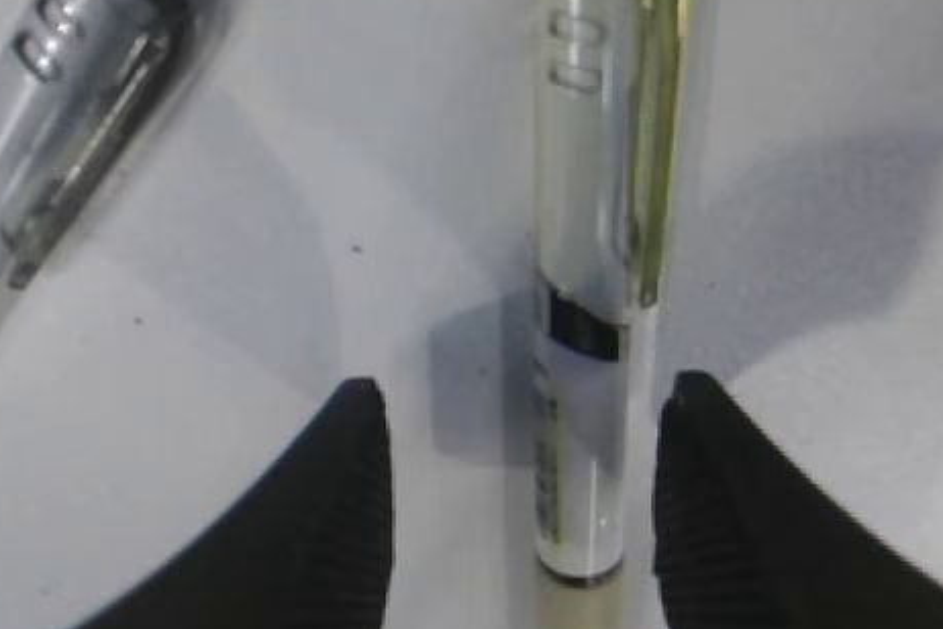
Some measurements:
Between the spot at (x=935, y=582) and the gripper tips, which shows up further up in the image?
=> The gripper tips.
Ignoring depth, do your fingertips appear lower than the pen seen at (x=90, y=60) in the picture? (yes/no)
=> Yes.
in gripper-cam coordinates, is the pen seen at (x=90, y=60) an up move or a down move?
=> Up.
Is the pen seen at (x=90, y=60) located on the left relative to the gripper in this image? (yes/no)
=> Yes.
